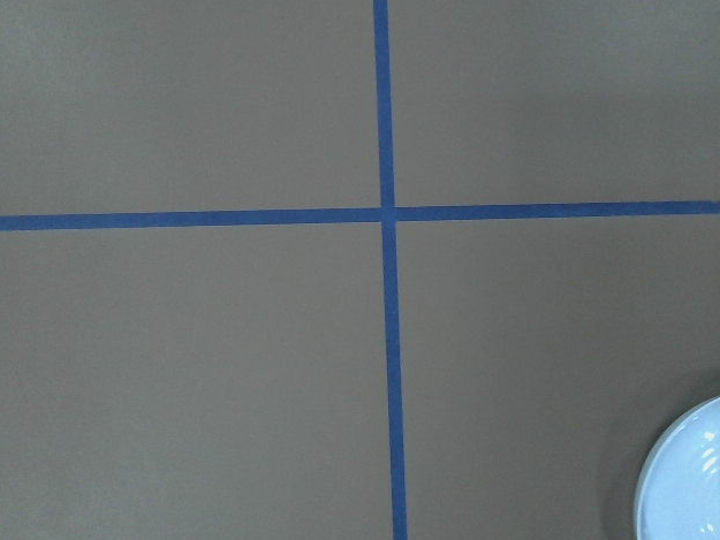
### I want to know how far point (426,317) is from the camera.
0.372 m

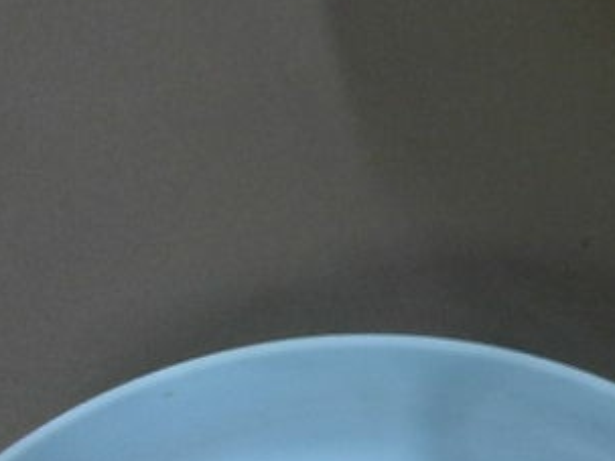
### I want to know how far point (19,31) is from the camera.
0.171 m

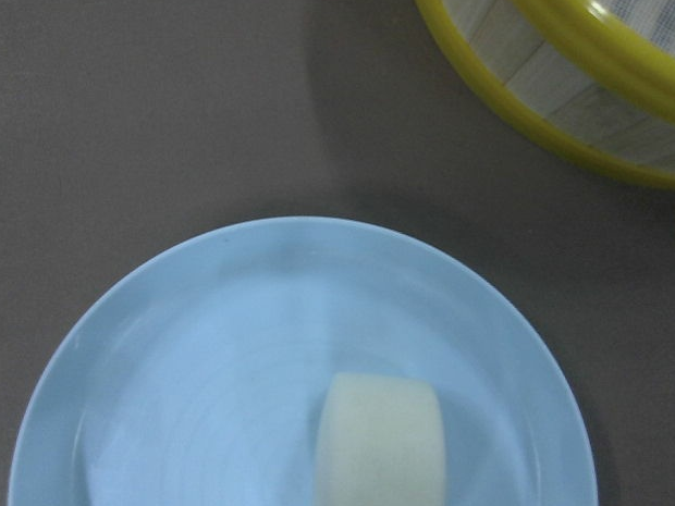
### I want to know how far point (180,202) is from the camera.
0.182 m

